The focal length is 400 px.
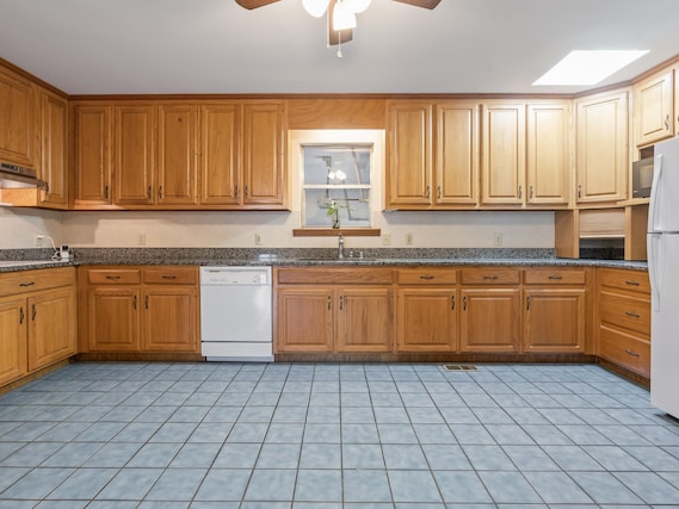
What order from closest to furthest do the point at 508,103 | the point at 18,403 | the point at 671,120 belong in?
the point at 18,403, the point at 671,120, the point at 508,103

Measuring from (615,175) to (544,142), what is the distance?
0.64 metres

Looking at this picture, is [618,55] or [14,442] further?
[618,55]

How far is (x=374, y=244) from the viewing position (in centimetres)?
399

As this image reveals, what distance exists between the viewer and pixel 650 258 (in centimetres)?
245

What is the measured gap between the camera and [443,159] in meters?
3.68

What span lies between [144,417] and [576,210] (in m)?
3.87

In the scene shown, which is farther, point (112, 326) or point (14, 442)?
point (112, 326)

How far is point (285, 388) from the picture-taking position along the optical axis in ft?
9.42

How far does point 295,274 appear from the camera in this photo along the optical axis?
11.3ft

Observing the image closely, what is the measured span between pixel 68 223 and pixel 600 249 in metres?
5.22

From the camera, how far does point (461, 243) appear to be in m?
4.01

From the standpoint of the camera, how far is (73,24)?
2.48 m

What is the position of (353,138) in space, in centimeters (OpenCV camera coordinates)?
(14, -114, 389)

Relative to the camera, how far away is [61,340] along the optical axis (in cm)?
321

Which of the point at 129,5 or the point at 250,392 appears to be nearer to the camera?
the point at 129,5

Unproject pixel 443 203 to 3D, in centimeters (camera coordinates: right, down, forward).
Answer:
(96, -48, 371)

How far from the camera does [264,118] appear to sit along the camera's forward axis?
3.66 meters

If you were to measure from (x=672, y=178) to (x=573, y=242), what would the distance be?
1.51 meters

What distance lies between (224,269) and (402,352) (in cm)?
171

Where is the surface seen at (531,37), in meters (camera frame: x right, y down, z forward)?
(1.28, -1.45, 2.68)

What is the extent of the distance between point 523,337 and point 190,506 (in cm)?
289

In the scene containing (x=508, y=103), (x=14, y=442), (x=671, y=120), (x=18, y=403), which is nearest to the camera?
(x=14, y=442)
